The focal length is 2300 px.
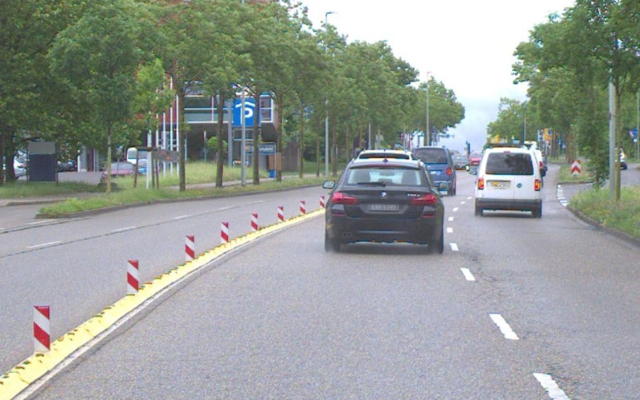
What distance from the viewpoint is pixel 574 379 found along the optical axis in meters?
16.0

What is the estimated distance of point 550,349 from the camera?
1861 centimetres

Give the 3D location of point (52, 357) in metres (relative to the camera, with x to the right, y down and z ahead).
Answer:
(-1.89, 1.10, 16.31)

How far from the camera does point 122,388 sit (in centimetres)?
1498

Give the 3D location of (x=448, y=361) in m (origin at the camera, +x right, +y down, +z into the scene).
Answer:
(0.97, 1.21, 17.41)

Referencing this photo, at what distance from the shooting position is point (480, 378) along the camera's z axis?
628 inches

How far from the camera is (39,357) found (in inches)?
679

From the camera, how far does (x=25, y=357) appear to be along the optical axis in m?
17.2

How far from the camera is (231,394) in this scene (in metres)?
14.7

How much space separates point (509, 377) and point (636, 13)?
3787 centimetres

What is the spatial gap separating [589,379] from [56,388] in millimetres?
3765

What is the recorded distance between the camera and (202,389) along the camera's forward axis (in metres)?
15.2

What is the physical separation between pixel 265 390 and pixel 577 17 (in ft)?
181

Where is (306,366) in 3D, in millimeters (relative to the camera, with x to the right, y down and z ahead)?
(-97, 1218, 16943)

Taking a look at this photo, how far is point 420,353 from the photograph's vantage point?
58.3ft
